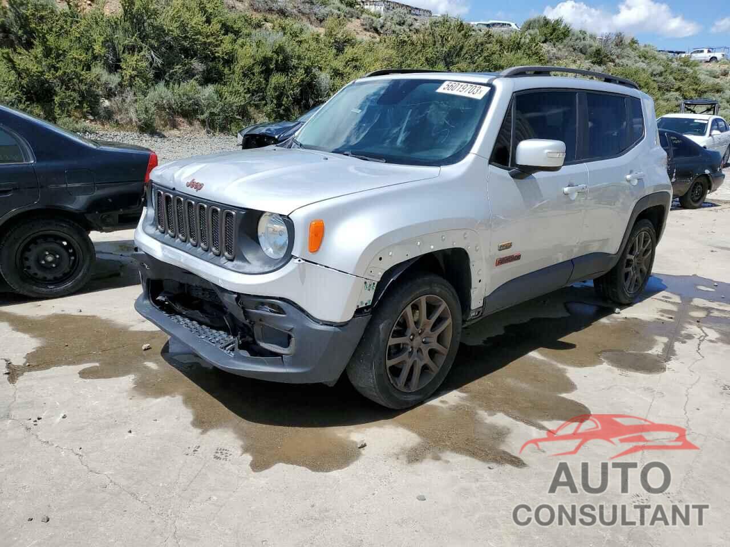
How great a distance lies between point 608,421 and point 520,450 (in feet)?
2.43

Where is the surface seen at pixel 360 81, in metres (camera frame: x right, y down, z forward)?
(-0.03, -1.51, 5.15)

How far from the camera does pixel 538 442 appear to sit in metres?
3.70

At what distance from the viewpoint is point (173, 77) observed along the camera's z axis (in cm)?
1791

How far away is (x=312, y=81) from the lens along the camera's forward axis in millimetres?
20047

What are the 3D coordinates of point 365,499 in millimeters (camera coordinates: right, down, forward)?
(1, 1062, 3084)

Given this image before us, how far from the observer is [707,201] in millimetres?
14398

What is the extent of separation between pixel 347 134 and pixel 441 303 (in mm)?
1451

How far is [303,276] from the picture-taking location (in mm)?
3264

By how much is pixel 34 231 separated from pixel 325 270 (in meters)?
3.47

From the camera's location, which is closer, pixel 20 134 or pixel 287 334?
pixel 287 334

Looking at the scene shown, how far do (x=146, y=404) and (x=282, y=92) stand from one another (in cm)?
1659

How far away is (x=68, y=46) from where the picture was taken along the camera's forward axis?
16.1m

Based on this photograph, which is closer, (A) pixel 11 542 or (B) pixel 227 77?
(A) pixel 11 542

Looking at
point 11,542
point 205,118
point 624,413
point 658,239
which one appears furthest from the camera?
point 205,118

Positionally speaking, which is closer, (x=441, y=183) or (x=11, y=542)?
(x=11, y=542)

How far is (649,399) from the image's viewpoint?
170 inches

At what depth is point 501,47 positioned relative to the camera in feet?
106

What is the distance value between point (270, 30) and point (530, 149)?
2138 cm

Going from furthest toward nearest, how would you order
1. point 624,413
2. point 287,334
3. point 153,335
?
1. point 153,335
2. point 624,413
3. point 287,334

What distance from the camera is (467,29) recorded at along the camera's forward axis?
31.7 meters

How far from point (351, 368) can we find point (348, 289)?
56cm

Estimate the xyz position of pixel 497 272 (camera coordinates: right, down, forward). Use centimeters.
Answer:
(85, -1, 426)
